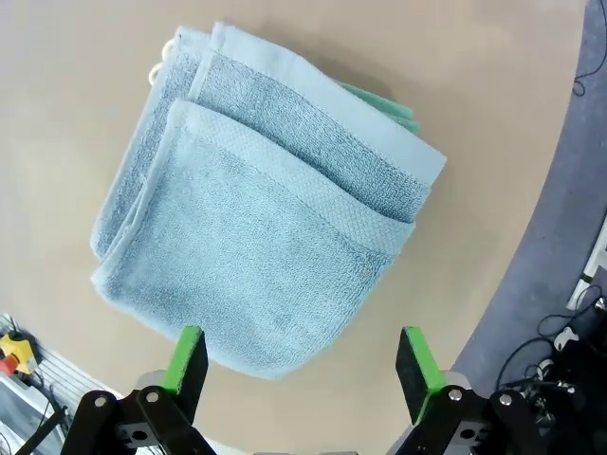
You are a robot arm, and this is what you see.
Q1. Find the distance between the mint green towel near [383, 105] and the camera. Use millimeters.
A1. 187

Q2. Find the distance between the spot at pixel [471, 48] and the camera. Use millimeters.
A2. 185

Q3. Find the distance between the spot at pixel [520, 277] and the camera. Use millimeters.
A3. 1111

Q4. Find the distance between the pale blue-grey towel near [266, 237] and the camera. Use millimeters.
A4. 203

